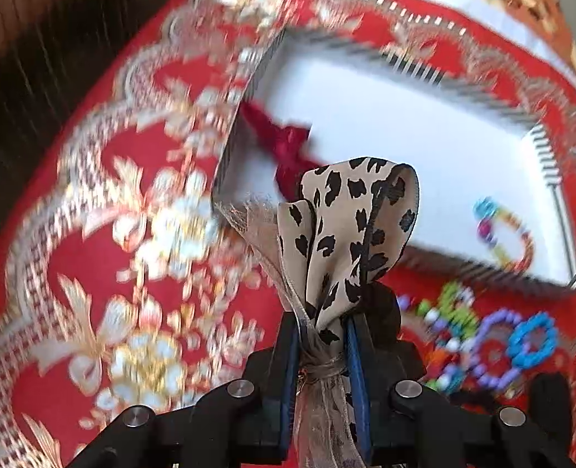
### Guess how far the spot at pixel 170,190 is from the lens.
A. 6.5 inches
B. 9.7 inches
B

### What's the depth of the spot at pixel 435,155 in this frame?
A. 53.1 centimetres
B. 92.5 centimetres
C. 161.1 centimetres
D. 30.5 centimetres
D

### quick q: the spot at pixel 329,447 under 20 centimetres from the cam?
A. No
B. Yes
B

